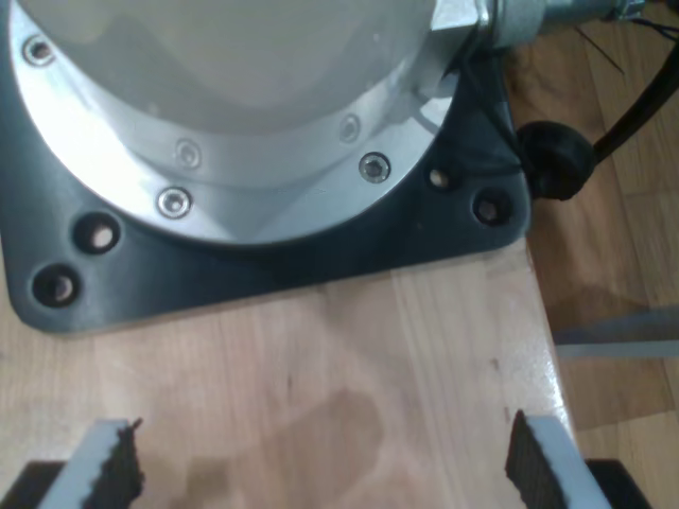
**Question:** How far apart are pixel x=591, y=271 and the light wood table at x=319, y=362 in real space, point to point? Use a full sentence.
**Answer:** A string stretched from pixel x=591, y=271 to the light wood table at x=319, y=362 would measure 94.3 cm.

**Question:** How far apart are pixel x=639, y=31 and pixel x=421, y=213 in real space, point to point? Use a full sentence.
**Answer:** A string stretched from pixel x=639, y=31 to pixel x=421, y=213 would measure 109.1 cm.

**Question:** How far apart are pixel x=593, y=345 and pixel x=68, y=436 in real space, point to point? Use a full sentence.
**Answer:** A string stretched from pixel x=593, y=345 to pixel x=68, y=436 would measure 50.8 cm.

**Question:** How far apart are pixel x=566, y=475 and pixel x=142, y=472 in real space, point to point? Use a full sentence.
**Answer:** A string stretched from pixel x=566, y=475 to pixel x=142, y=472 would measure 11.6 cm.

